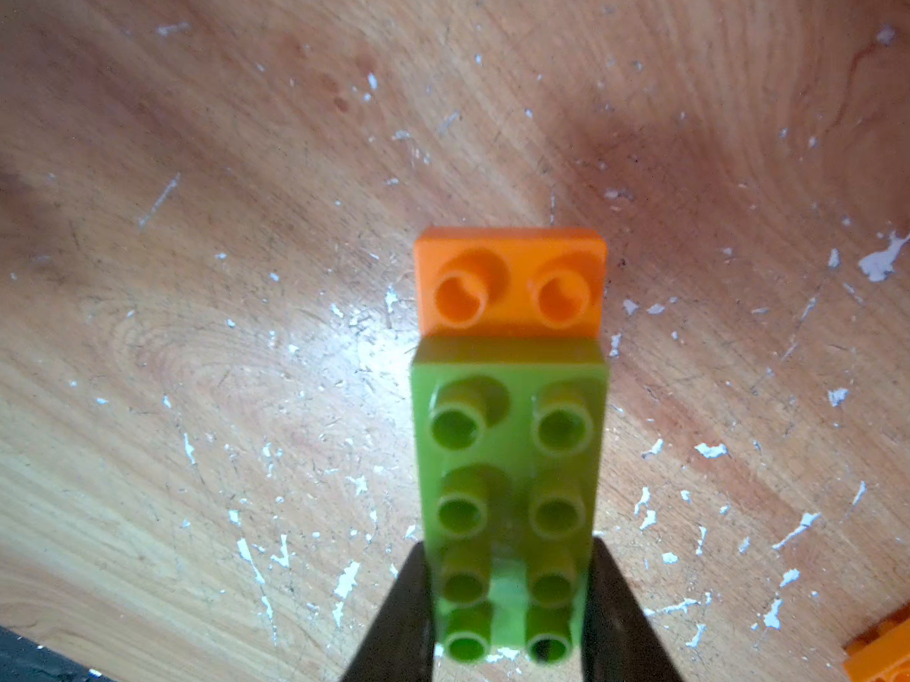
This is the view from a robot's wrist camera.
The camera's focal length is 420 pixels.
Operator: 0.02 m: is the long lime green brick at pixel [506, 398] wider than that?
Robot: Yep
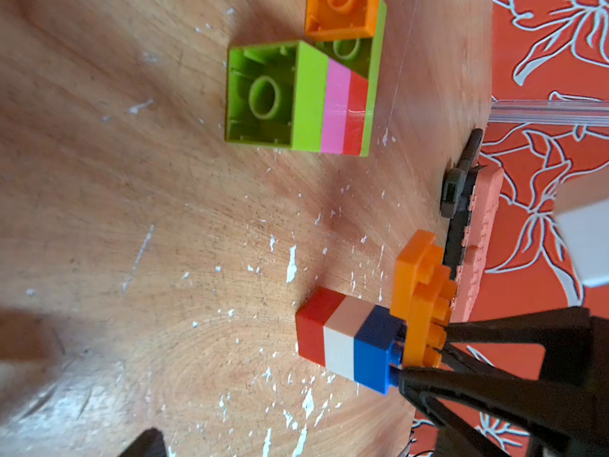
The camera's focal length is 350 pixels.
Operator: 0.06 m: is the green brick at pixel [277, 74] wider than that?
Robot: Nope
